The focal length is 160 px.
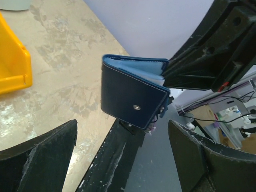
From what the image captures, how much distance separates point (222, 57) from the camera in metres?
0.177

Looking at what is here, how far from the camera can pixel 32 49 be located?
1.286ft

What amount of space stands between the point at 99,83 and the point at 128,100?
34.4 cm

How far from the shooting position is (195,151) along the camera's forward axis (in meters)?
0.087

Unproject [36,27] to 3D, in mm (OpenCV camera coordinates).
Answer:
(-265, -197, 434)

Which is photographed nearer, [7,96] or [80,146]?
[7,96]

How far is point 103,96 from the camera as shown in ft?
0.625

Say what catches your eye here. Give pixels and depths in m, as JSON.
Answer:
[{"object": "card holder", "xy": [134, 102], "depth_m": 0.188}]

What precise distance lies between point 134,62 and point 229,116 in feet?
4.680

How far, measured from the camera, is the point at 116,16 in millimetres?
686

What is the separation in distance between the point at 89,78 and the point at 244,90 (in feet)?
2.236

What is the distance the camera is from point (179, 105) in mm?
845

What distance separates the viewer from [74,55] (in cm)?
48.9

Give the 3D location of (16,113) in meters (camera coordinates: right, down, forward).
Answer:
(-0.226, 0.032, 0.305)

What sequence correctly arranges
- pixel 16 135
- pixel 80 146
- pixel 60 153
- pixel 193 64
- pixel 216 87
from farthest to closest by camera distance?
pixel 80 146, pixel 16 135, pixel 216 87, pixel 193 64, pixel 60 153

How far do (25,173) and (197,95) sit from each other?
809mm

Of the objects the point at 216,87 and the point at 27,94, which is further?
the point at 27,94

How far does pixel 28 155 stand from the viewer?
75 millimetres
